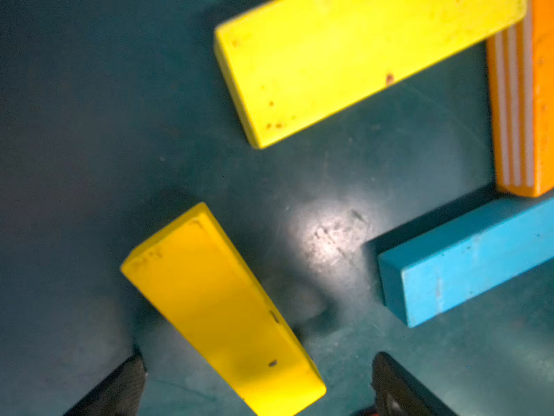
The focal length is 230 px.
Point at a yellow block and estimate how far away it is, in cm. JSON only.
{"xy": [188, 270], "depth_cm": 7.1}
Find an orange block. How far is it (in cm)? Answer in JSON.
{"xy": [523, 49], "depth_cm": 7.4}
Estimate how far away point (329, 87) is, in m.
0.07
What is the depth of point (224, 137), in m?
0.08
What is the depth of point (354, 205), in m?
0.09
